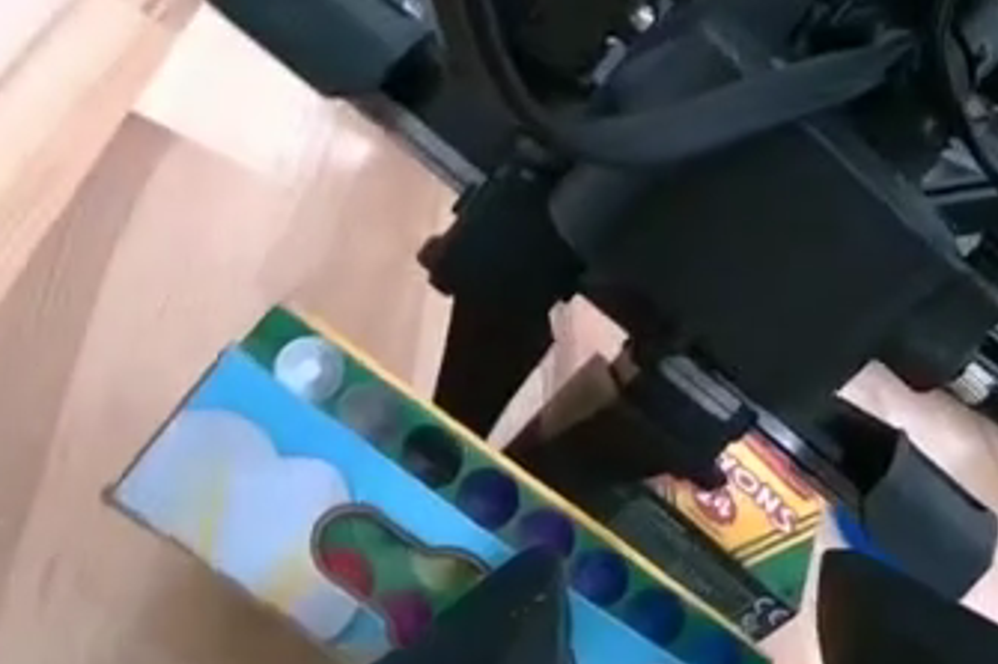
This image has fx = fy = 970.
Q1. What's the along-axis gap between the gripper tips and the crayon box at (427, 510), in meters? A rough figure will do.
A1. 0.01 meters.

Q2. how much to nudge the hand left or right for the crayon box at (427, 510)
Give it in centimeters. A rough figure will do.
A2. Best guess: 3 centimeters left.

